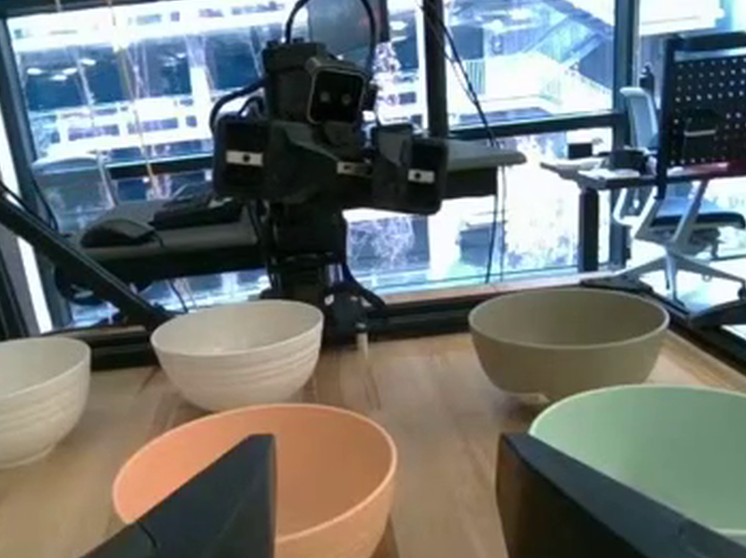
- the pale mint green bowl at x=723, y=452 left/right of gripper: right
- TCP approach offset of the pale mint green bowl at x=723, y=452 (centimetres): 25
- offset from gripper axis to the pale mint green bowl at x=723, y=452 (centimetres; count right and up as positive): [21, -14]
